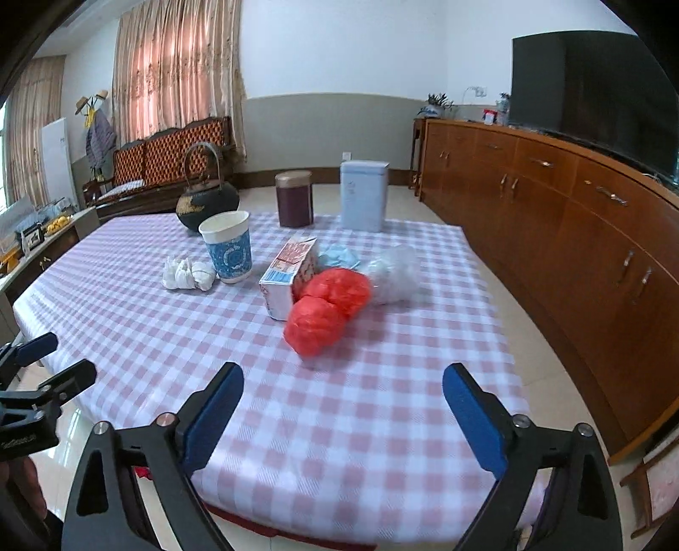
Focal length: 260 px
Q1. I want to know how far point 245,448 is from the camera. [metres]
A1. Roughly 0.161 metres from the viewpoint.

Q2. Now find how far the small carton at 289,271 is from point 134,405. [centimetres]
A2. About 21.8 centimetres apart.

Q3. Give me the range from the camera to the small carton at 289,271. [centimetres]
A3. 26.9 centimetres or so.

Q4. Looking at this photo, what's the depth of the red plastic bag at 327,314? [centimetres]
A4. About 22.4 centimetres.

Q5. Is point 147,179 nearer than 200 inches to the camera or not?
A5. Yes

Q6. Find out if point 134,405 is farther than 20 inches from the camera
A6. No

